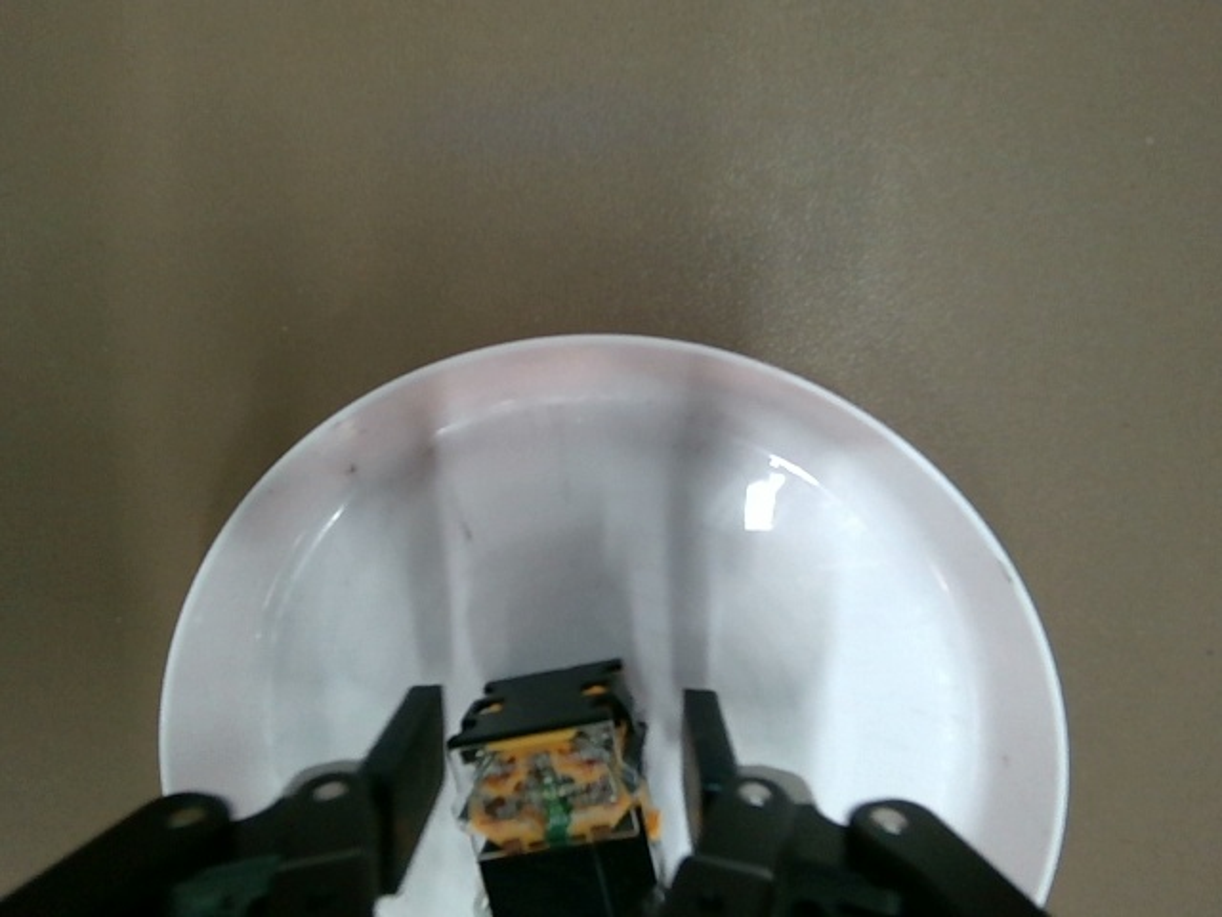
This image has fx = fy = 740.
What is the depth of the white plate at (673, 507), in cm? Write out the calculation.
Real span ≈ 16.6 cm
Edges: (212, 547), (1050, 651)
Span in pixels = sqrt((1050 - 212)^2 + (651 - 547)^2) = 844 px
Depth = focal length * real span / span in pixels = 740 * 16.6 / 844 = 14.6 cm
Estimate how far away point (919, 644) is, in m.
0.154
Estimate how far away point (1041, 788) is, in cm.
14.9
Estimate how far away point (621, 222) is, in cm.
15.1
